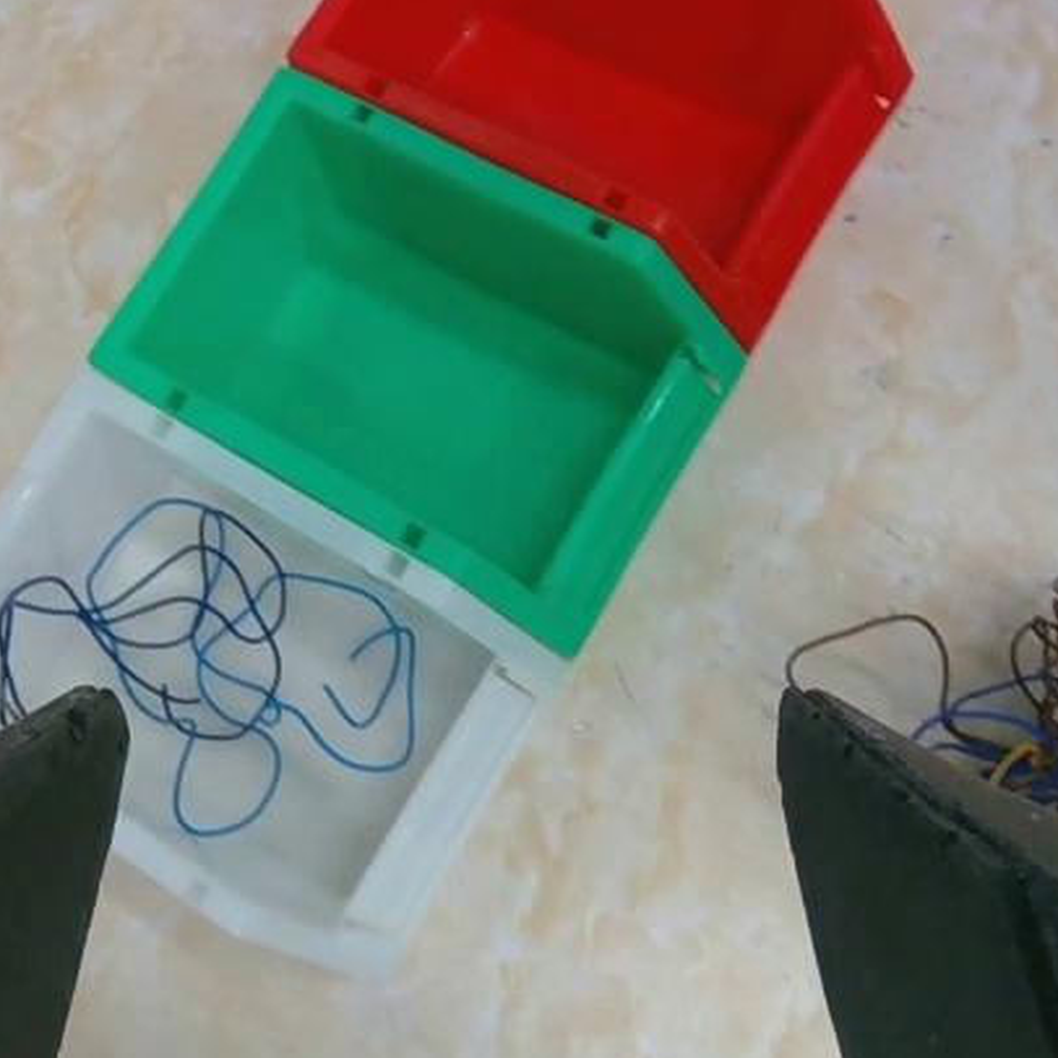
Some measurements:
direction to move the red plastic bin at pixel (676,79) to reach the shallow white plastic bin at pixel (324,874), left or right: left
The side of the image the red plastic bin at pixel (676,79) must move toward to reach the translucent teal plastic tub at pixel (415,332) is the left.
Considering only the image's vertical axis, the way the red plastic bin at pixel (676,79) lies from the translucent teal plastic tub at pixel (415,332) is up.
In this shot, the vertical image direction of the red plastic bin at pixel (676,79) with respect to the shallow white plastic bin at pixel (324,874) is up.
